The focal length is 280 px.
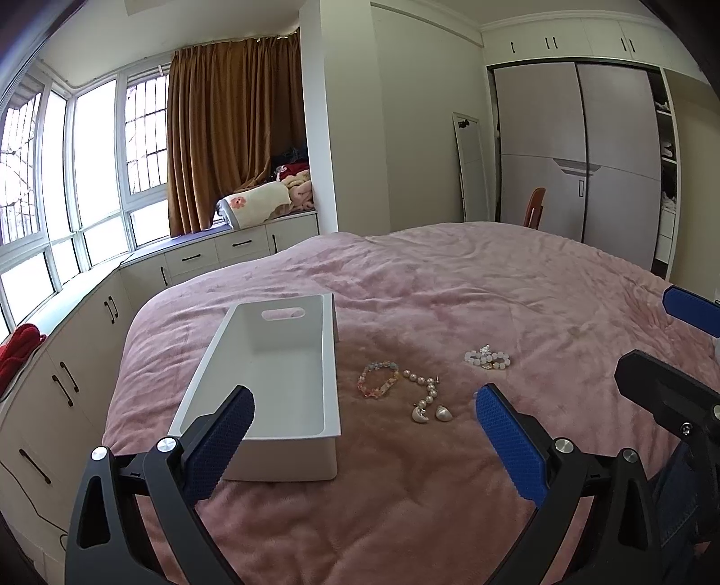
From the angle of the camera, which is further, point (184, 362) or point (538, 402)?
point (184, 362)

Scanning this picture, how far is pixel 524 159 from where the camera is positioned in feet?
6.374

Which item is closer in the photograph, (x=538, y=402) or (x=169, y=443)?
(x=169, y=443)

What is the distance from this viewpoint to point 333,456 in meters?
0.257

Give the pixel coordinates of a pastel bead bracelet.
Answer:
(378, 384)

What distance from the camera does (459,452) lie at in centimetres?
29.0

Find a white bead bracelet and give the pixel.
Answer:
(487,359)

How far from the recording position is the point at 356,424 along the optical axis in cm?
34.6

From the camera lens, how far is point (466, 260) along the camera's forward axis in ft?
2.665

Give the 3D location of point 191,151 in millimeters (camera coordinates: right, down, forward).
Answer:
(-1277, -1187, 1521)

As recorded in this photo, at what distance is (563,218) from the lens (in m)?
1.839

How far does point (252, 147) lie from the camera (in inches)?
70.81

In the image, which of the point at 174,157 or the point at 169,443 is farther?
the point at 174,157

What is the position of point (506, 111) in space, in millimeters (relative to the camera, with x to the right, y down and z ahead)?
(1362, -1896, 1855)

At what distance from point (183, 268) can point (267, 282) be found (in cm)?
117.5

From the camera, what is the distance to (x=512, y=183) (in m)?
2.164

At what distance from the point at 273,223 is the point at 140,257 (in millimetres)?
943

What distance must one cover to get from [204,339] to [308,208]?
1.542m

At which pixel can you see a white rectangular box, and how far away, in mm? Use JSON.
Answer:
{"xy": [278, 373], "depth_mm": 445}

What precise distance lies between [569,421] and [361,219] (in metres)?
1.596
